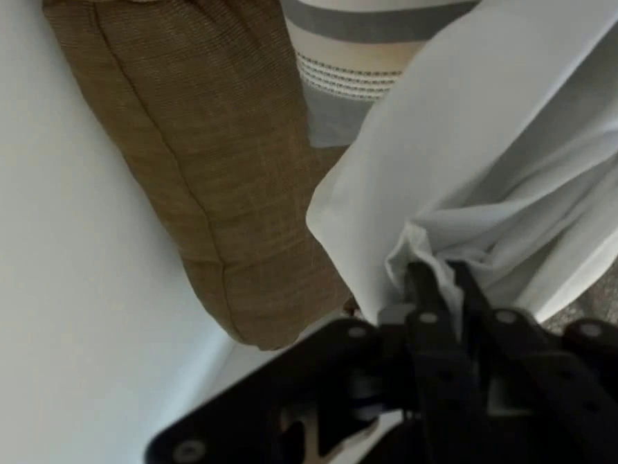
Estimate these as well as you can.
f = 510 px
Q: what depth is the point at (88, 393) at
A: I'd say 79.3 centimeters.
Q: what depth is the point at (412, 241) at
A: I'd say 16.3 centimeters.
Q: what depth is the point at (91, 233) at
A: I'd say 72.9 centimeters.
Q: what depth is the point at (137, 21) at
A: I'd say 51.6 centimeters.
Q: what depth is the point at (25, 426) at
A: I'd say 70.5 centimeters.
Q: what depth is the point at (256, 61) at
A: I'd say 56.4 centimeters.
